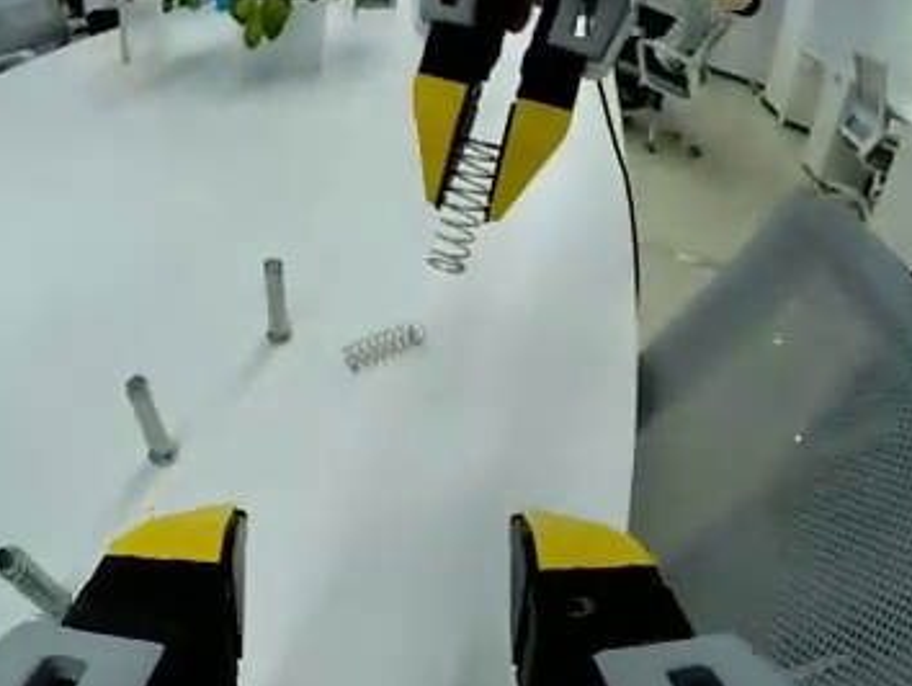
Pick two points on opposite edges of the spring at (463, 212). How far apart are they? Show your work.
Real span ≈ 5.3 cm
Edges: (449, 274), (481, 141)
Apparent span = sqrt((481 - 449)^2 + (274 - 141)^2) = 137 px
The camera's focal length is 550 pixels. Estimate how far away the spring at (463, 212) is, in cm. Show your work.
Distance from the camera = focal length * real span / apparent span = 550 * 5.3 / 137 = 21.3 cm
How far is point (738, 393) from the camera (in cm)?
27.6
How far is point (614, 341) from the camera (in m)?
0.354
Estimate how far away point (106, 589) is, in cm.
6.8
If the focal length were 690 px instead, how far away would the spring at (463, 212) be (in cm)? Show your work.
Distance from the camera = focal length * real span / apparent span = 690 * 5.3 / 137 = 26.7 cm
